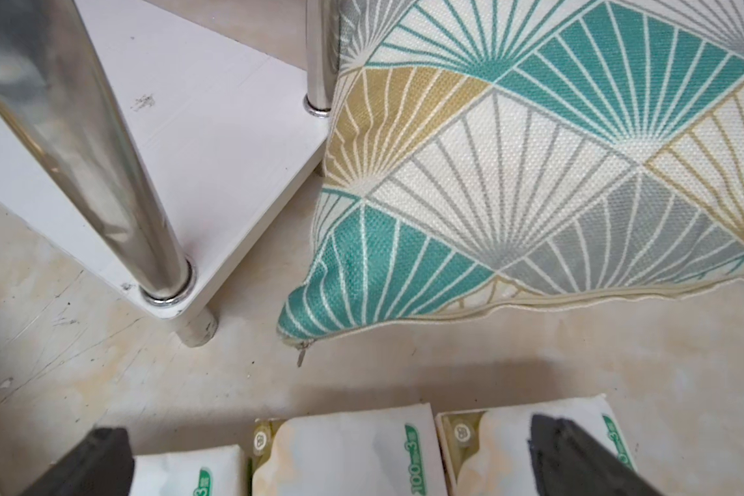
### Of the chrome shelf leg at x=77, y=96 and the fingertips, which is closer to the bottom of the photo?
The fingertips.

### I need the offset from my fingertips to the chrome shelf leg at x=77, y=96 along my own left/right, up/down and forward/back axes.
Left by 8.1 centimetres; up by 5.6 centimetres; forward by 7.5 centimetres.

